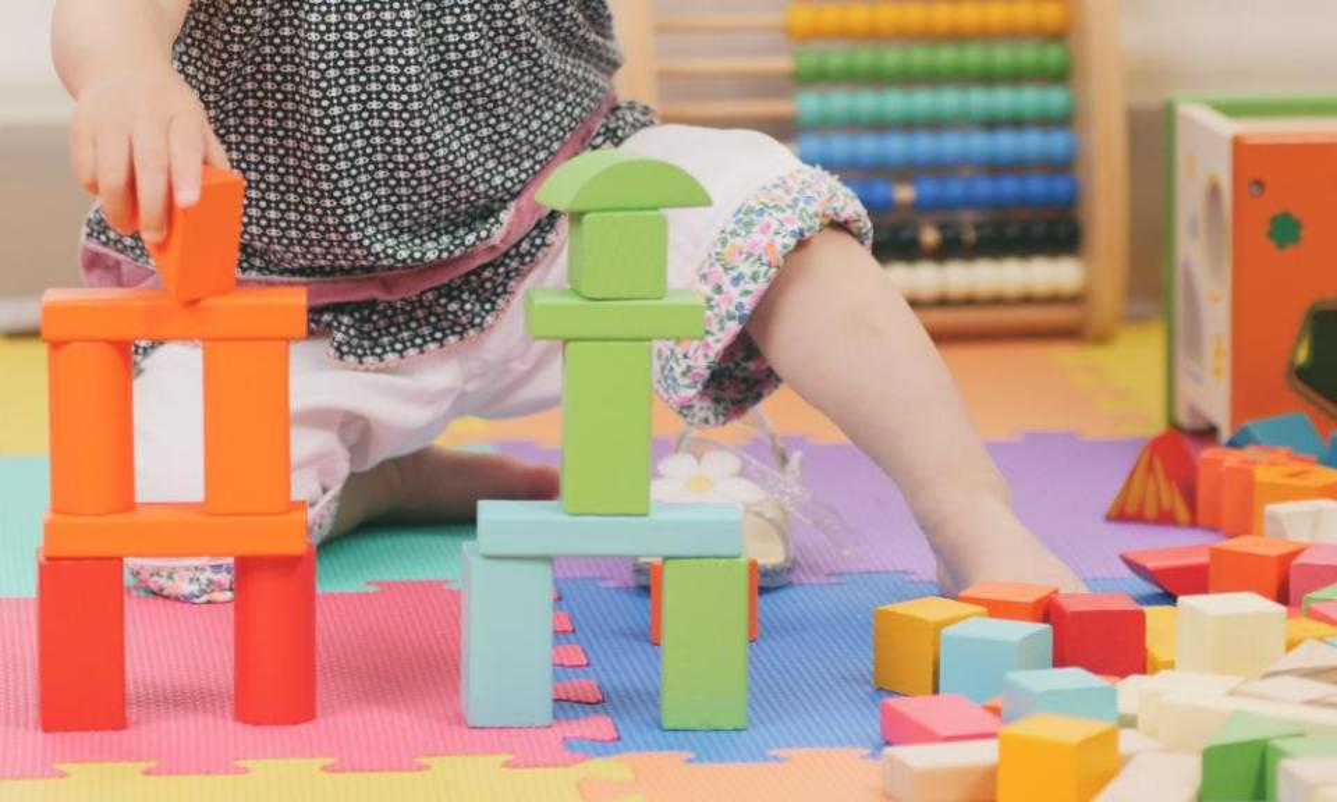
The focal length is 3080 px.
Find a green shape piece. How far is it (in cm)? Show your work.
Location: (613, 316)
Edge pixels: (525, 315), (704, 318)
Size in pixels = √((704 − 525)² + (318 − 315)²) = 179 px
Real size ≈ 6.1 cm
Depth = focal length × real size ÷ size in pixels = 3080 × 6.1 ÷ 179 = 105.0 cm
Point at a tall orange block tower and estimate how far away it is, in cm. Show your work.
Location: (188, 527)
Edge pixels: (121, 727), (205, 171)
Size in pixels = √((205 − 121)² + (727 − 171)²) = 562 px
Real size ≈ 19.4 cm
Depth = focal length × real size ÷ size in pixels = 3080 × 19.4 ÷ 562 = 106.3 cm
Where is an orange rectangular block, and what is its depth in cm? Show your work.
Location: (173, 315)
Edge pixels: (42, 315), (304, 312)
Size in pixels = √((304 − 42)² + (315 − 312)²) = 262 px
Real size ≈ 8.9 cm
Depth = focal length × real size ÷ size in pixels = 3080 × 8.9 ÷ 262 = 104.6 cm
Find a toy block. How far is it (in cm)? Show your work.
Location: (176, 532)
Edge pixels: (45, 535), (304, 532)
Size in pixels = √((304 − 45)² + (535 − 532)²) = 259 px
Real size ≈ 8.9 cm
Depth = focal length × real size ÷ size in pixels = 3080 × 8.9 ÷ 259 = 105.8 cm
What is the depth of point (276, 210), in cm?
131.8
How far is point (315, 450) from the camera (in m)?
1.334
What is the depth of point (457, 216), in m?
1.340
